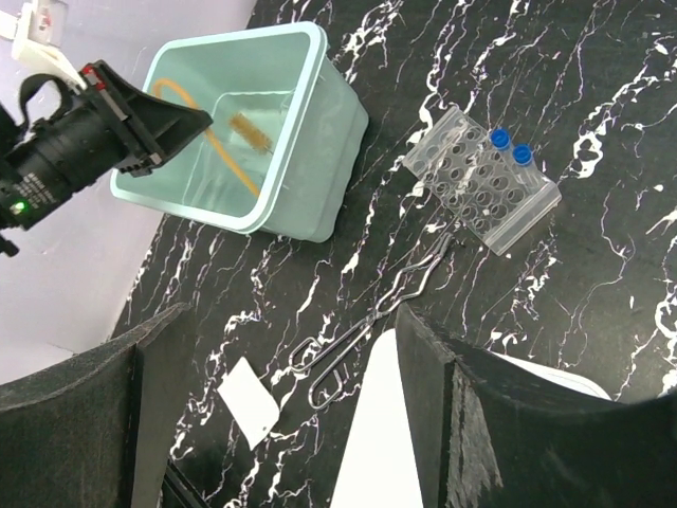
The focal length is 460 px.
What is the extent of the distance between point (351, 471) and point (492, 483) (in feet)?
1.37

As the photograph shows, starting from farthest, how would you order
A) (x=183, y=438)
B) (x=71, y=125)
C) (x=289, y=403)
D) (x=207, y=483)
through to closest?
(x=183, y=438) > (x=207, y=483) > (x=289, y=403) > (x=71, y=125)

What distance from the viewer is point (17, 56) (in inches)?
13.52

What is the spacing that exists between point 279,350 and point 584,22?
0.47 meters

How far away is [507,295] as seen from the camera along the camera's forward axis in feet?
1.39

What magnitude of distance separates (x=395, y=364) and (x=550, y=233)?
187 mm

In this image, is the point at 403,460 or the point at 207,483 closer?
the point at 403,460

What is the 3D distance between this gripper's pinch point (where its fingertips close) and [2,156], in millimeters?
316

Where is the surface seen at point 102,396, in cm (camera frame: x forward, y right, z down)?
(8.1, -4.3, 2.6)

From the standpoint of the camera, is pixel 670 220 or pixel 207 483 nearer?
pixel 670 220

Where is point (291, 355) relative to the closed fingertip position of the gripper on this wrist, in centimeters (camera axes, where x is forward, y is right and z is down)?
(38.5, -4.1, 9.9)

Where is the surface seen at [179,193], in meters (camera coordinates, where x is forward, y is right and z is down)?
(0.646, -0.228, -0.087)

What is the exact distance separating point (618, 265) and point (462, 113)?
0.20m

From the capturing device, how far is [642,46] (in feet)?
1.35

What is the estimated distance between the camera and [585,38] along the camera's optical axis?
1.447ft

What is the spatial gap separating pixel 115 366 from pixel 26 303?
75.3 centimetres

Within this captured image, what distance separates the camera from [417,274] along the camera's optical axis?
47.6cm

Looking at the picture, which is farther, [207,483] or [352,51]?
[352,51]

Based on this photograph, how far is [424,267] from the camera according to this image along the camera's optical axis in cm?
47.3

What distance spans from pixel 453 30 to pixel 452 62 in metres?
0.04

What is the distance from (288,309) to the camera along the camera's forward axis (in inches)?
21.86

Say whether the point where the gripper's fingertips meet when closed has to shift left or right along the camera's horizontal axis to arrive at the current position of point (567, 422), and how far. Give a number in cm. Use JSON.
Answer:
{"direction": "right", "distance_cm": 4.0}

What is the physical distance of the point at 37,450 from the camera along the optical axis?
0.06m

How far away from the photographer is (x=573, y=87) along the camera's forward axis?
0.44 meters

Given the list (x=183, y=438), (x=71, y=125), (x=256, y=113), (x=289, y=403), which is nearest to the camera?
(x=71, y=125)

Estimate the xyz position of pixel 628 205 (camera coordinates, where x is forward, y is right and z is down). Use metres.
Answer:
(0.387, 0.239, -0.040)

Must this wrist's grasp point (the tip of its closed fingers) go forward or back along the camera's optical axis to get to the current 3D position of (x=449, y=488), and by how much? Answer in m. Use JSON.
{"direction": "back", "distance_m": 0.055}
